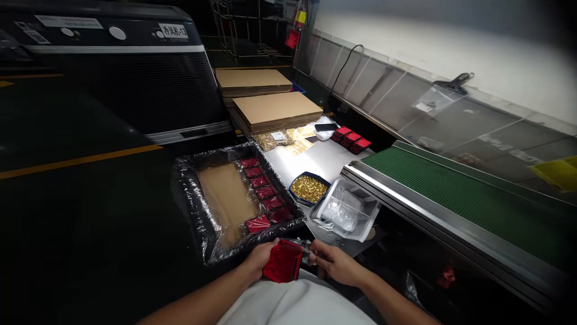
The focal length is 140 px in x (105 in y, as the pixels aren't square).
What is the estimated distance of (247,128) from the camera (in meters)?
0.83

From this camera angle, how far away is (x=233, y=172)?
77.7cm

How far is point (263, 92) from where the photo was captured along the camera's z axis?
1041 mm

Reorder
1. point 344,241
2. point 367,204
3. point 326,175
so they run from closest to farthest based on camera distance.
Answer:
point 344,241 < point 367,204 < point 326,175

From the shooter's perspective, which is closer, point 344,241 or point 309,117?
point 344,241

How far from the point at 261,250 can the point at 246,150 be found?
56.2 cm

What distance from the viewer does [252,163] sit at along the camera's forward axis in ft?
2.51

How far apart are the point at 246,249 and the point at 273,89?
122.8cm

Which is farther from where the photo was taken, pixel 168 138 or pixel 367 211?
pixel 168 138

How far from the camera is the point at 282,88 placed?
40.67 inches

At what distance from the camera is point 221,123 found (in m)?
1.12

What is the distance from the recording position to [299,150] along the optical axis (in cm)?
86.8

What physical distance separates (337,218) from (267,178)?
1.251ft

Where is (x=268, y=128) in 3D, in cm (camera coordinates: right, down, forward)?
(-10.8, -27.5, 85.9)

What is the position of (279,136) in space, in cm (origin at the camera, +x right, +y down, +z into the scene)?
(-4.1, -20.6, 83.9)

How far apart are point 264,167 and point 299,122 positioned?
47.4 cm

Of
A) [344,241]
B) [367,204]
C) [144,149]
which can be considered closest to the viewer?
[344,241]

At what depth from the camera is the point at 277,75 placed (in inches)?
42.03

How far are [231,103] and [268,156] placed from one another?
1.918 ft

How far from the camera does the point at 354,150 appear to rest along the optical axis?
0.88 m

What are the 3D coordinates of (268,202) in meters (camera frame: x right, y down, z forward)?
(-0.083, 0.256, 0.665)

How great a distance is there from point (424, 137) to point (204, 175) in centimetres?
113.5

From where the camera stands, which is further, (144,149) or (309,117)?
(144,149)
